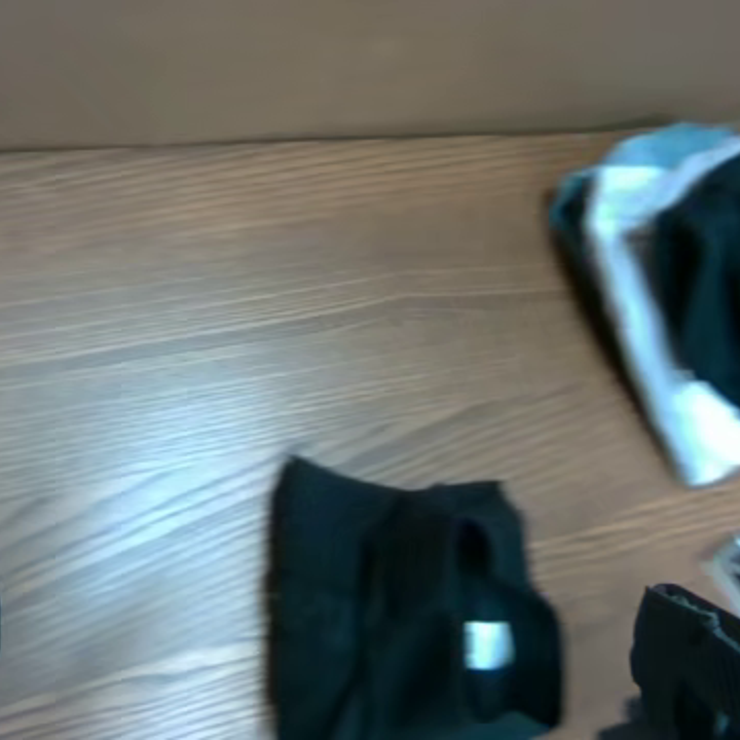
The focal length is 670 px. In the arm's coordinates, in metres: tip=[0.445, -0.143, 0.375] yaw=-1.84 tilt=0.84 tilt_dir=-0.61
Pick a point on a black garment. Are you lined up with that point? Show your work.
Black garment: pixel (397, 562)
Spot straight below the gripper: (116, 595)
Gap right in the picture ~ 0.175 m
Gap up in the picture ~ 0.023 m
Picture right, in the arm's axes = (cos(yaw), sin(yaw)) = (cos(-1.84), sin(-1.84)) = (-0.266, -0.964)
Picture up, in the arm's axes = (-sin(yaw), cos(yaw)) = (0.964, -0.266)
Move = gap right * picture right + gap up * picture up = 0.175 * (-0.266, -0.964) + 0.023 * (0.964, -0.266) = (-0.024, -0.175) m
Target = tip + move = (0.445, -0.143) + (-0.024, -0.175) = (0.421, -0.318) m
Distance to move = sqrt((-0.024)**2 + (-0.175)**2) = 0.177 m
Lined up (within 0.02 m)? 0.177 >= 0.02, so no
